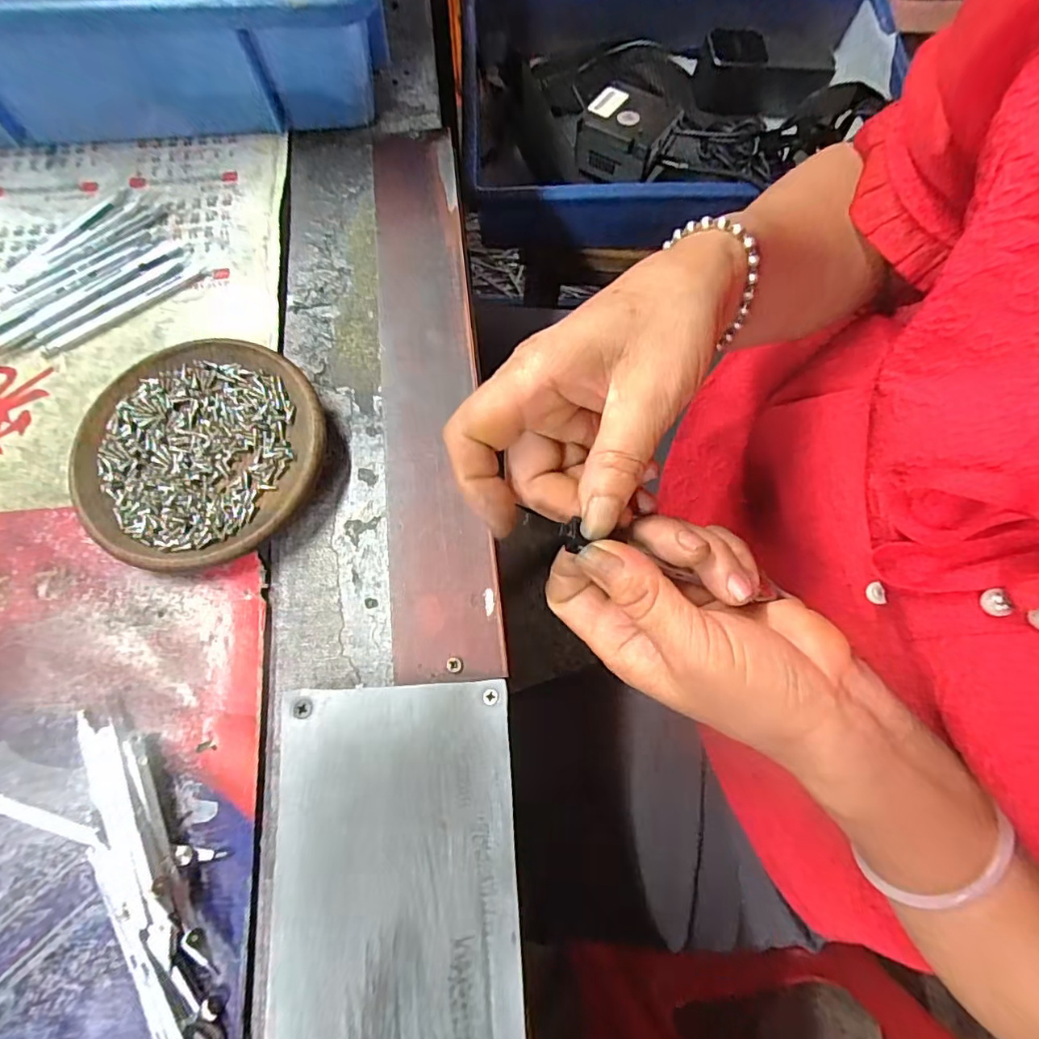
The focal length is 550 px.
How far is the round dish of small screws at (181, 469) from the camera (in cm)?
26.7
